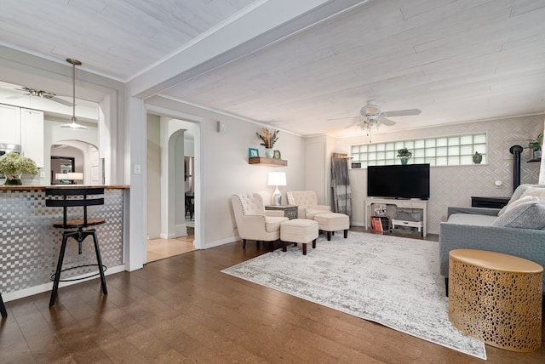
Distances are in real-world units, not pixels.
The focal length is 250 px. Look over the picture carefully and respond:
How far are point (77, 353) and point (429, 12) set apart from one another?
341 cm

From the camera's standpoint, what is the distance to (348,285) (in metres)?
2.65

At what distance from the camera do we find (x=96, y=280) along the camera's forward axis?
112 inches

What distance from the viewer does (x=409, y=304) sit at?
223 cm

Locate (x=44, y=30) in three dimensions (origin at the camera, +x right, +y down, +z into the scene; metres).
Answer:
(-1.94, -1.29, 2.11)

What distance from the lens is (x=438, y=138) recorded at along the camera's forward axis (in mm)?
5527

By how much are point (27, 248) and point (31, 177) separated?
9.90 feet

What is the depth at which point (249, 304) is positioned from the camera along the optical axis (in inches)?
88.8

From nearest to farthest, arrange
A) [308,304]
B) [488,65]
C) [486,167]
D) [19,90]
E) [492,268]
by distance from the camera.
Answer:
[492,268] → [308,304] → [488,65] → [19,90] → [486,167]

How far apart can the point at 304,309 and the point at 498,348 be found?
1339 mm

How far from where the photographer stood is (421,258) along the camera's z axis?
11.8 ft

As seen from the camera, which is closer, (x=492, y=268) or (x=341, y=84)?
(x=492, y=268)

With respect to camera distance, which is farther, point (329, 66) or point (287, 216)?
point (287, 216)

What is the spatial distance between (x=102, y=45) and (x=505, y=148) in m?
6.58

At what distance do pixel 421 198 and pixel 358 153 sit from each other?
1.97 m

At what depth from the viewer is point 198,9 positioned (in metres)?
1.86

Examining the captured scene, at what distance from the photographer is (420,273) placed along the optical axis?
2986mm

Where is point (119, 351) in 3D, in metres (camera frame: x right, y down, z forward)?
(-1.00, 1.11, 1.62)

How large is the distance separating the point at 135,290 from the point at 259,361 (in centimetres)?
168

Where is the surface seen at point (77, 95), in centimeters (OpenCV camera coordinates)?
(-241, -107, 308)

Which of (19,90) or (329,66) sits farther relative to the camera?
(19,90)

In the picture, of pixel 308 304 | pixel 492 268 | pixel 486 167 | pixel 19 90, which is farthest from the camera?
pixel 486 167

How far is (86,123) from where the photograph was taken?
5.53m
